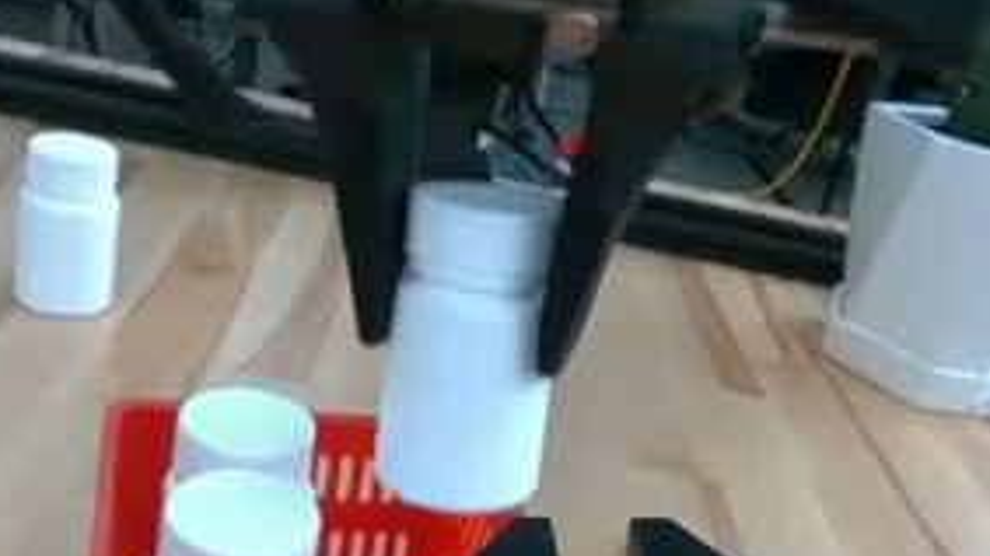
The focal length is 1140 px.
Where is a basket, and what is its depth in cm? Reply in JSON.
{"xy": [393, 543], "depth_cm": 36.1}
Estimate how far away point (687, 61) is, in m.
0.22
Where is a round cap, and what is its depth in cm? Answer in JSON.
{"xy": [239, 515], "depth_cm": 26.4}
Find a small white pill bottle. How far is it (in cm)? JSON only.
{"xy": [68, 197], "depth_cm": 47.5}
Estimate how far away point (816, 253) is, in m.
0.78
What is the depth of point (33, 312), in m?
0.49
